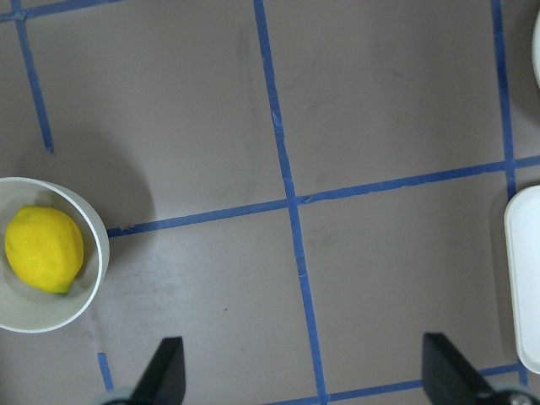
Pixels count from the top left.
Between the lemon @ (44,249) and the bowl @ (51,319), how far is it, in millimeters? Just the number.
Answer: 72
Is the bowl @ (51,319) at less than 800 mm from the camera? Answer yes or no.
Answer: yes
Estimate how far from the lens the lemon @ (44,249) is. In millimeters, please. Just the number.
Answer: 377
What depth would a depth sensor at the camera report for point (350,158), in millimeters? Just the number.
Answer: 420
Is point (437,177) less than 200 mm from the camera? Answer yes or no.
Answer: no
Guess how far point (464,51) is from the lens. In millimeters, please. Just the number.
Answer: 402
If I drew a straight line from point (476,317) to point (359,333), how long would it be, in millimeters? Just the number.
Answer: 135
